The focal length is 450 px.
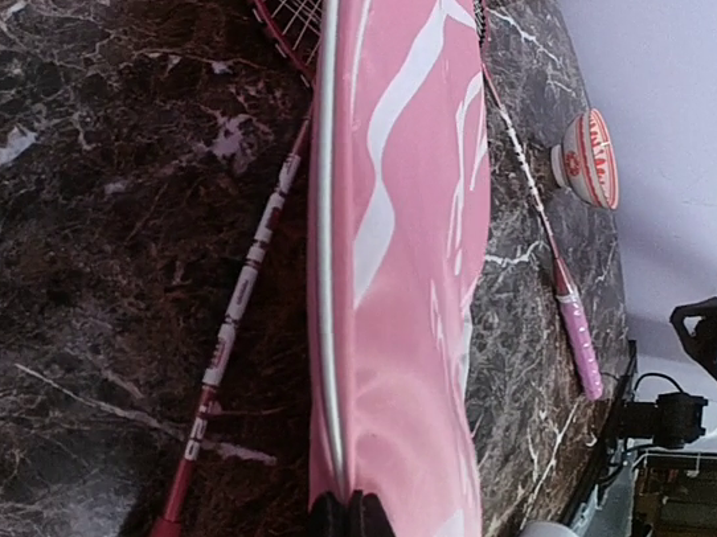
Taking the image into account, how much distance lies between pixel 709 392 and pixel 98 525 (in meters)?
1.020

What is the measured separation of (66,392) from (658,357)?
0.972 meters

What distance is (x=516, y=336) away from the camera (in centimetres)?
36.6

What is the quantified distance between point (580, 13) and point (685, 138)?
0.979 ft

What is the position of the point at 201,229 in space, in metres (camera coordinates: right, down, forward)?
(-0.062, -0.015, 0.172)

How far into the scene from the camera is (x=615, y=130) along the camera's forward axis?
0.726 metres

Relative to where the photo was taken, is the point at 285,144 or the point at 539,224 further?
the point at 539,224

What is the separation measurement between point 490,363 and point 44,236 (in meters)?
0.301

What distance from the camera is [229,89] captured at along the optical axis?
0.184m

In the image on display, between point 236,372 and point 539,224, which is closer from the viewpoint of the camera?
point 236,372

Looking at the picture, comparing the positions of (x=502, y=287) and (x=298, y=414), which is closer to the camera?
(x=298, y=414)

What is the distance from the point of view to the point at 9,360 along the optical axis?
115mm

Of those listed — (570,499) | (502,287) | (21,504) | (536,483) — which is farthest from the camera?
(570,499)

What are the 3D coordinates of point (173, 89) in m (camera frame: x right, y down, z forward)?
(-0.074, -0.073, 0.164)

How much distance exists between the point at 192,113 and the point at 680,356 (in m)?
0.957

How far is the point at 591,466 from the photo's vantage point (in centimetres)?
55.6

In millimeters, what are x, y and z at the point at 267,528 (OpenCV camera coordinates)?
(-40, 118, 180)

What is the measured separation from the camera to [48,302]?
12.6 centimetres

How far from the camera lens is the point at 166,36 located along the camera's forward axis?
0.161 m

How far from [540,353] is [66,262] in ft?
1.299

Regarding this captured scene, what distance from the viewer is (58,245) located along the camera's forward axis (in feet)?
0.427

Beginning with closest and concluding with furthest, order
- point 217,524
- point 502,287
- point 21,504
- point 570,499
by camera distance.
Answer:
1. point 21,504
2. point 217,524
3. point 502,287
4. point 570,499

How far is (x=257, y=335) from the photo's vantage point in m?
0.187
